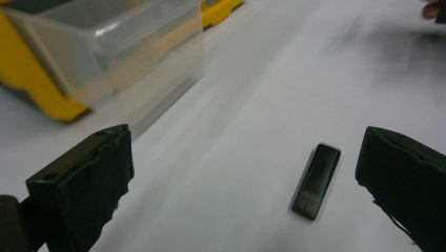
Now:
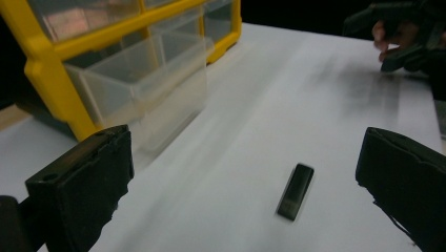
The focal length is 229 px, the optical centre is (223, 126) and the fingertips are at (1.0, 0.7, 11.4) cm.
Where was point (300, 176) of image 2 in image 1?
[323, 161]
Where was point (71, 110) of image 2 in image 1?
[23, 73]
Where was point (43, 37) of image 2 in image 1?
out of view
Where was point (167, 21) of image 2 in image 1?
out of view
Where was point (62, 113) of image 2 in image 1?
[12, 77]
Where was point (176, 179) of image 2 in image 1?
[164, 161]
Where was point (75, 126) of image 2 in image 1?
[34, 94]
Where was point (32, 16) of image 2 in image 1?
out of view
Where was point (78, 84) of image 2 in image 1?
[27, 37]
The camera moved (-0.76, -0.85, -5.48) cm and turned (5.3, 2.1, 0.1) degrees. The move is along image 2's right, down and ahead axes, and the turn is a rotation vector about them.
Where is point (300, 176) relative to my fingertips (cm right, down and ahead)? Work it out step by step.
In image 1: (323, 161)
Lens distortion: small
Corrected for the turn = (323, 161) rotated by (-5.3, -2.1, -0.1) degrees = (315, 182)
Shift in x = 315 - 300 = 15 px
Pixels from centre = 315 - 223 = 92 px
Depth = (focal length * move right - pixels from centre * move ahead) / shift = (229 * (-0.76) - 92 * (-5.48)) / 15 = (-174.04 - (-504.16)) / 15 = 330.12 / 15 = 22.0 cm
Right of the camera = (x - centre x) * depth / focal length = (300 - 223) * 22.0 / 229 = 7.4 cm
Down from the camera = (y - centre y) * depth / focal length = (176 - 126) * 22.0 / 229 = 4.8 cm
Offset = (right, down, depth) - fingertips = (7.4, 4.8, 22.0) - (1.0, 0.7, 11.4) = (6.4, 4.1, 10.6) cm
Is that point where the fingertips would close? no
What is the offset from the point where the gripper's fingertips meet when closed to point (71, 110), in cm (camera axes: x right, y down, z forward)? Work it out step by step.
In image 1: (23, 73)
Lens distortion: small
Corrected for the turn = (23, 73) rotated by (-5.3, -2.1, -0.1) degrees = (11, 94)
Shift in x = 11 - 71 = -60 px
Pixels from centre = 11 - 223 = -212 px
Depth = (focal length * move right - pixels from centre * move ahead) / shift = (229 * (-0.76) - (-212) * (-5.48)) / (-60) = (-174.04 - 1161.76) / (-60) = -1335.8 / (-60) = 22.3 cm
Right of the camera: about -15.0 cm
Down from the camera: about -1.5 cm
Offset = (right, down, depth) - fingertips = (-15.0, -1.5, 22.3) - (1.0, 0.7, 11.4) = (-16.0, -2.2, 10.9) cm
Is that point where the fingertips would close? no
